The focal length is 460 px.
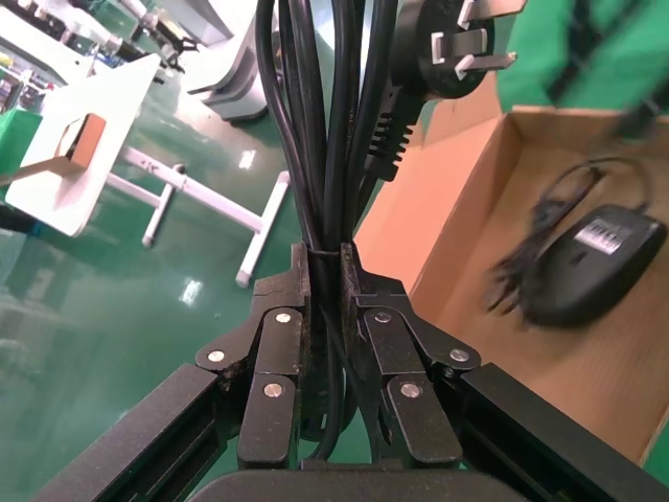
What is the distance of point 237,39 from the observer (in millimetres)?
1771

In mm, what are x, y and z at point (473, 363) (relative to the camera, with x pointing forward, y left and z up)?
(108, -32, -26)

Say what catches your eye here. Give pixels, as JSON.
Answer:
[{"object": "mouse", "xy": [595, 263]}, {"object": "bundled power cord", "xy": [324, 126]}]

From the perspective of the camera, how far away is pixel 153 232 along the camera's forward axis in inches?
81.59

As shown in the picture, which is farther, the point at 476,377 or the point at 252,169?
the point at 252,169

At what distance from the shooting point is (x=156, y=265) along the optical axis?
6.548 ft

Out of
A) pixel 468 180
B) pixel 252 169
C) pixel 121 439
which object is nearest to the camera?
pixel 121 439

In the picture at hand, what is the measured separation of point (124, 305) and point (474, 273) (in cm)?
197.7

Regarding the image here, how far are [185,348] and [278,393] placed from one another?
1.695 meters

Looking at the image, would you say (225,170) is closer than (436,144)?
No

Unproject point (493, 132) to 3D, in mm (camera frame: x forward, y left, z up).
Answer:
(381, -129, 96)

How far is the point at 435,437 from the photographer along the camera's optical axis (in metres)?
0.084

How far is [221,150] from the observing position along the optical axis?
2.031 metres

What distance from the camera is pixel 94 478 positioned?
71mm

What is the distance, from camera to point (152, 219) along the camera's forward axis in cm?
208.4

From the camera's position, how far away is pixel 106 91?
130.4 cm

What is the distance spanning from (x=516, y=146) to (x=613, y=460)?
368 millimetres

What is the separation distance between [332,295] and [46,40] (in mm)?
3411
